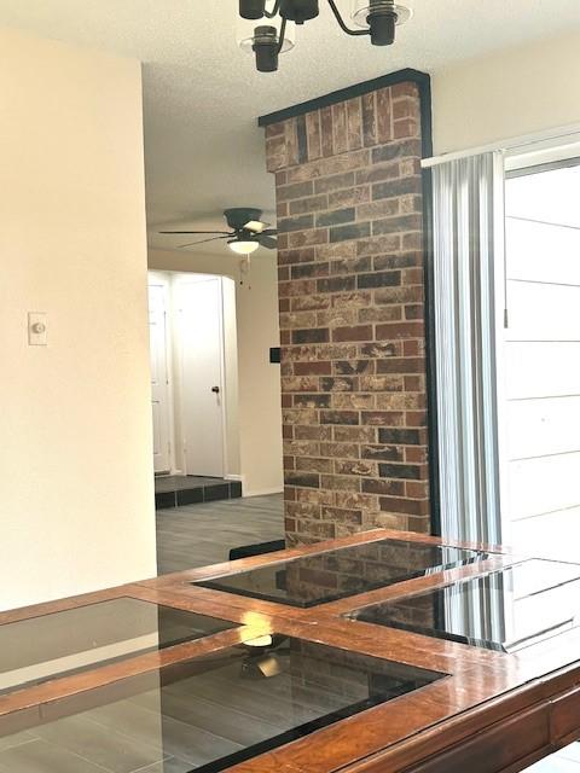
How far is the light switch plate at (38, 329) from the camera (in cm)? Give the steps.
Edges: (37, 311), (37, 346)
True size ≈ 13.1 cm
Apparent size = 346 − 311 = 35 px
Focal length ≈ 890 px
Depth = focal length × true size ÷ apparent size = 890 × 13.1 ÷ 35 = 333.1 cm
